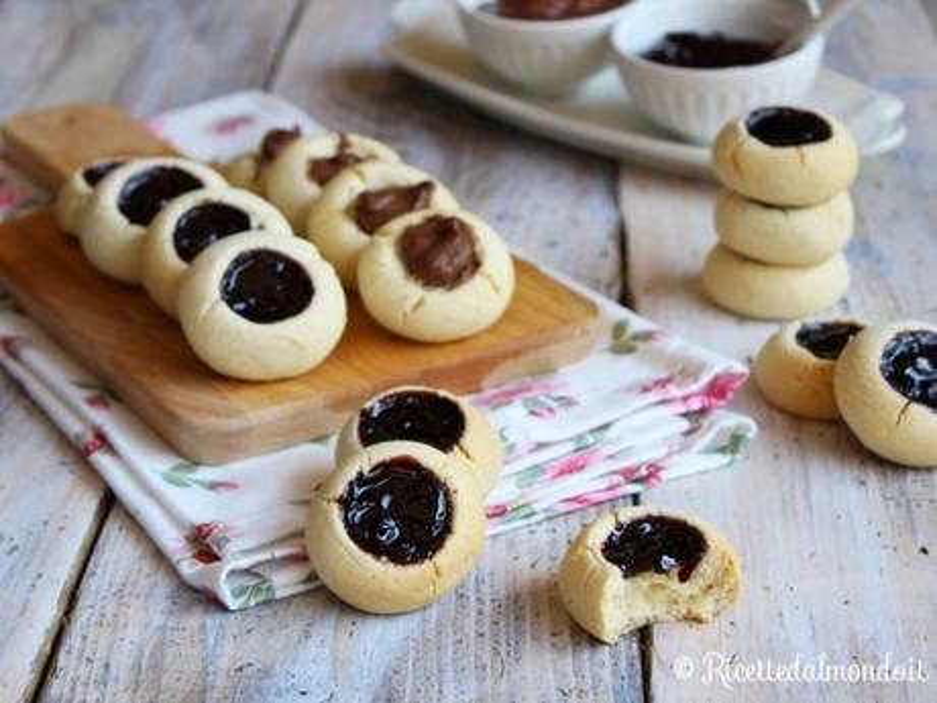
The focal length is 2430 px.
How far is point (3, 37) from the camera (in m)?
0.943
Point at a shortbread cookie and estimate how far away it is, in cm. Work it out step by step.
Position in the image: (646, 571)
Opposite edges: (561, 581), (738, 563)
Apparent span = √((738 - 561)² + (581 - 563)²) = 178 px
True span ≈ 4.5 cm
Depth = focal length · true span / apparent span = 2430 · 4.5 / 178 = 61.4 cm
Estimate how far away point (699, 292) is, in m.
0.759
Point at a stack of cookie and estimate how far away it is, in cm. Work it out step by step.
Position in the image: (781, 214)
Opposite edges: (770, 318), (793, 109)
Apparent span = √((793 - 770)² + (318 - 109)²) = 210 px
True span ≈ 6.3 cm
Depth = focal length · true span / apparent span = 2430 · 6.3 / 210 = 72.9 cm
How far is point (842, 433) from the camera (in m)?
0.690
